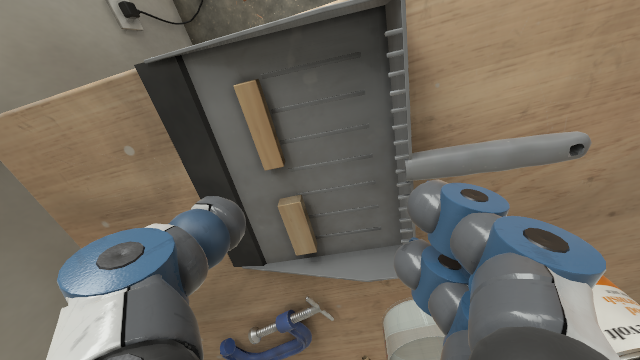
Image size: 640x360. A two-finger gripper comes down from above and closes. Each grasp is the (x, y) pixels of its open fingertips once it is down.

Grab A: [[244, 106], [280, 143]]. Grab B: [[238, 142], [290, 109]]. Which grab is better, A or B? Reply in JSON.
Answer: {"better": "B", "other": "too_narrow"}

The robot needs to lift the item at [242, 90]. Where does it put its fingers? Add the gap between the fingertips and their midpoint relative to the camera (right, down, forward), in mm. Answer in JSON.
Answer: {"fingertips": [[241, 131], [285, 120]], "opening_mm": 43, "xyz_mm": [-52, -50, 232]}

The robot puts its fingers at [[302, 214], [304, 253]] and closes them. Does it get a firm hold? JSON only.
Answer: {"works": false, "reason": "finger_hits_object"}

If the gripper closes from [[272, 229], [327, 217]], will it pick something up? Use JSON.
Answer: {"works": true}

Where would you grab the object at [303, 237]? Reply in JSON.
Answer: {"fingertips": [[279, 227], [320, 220]]}

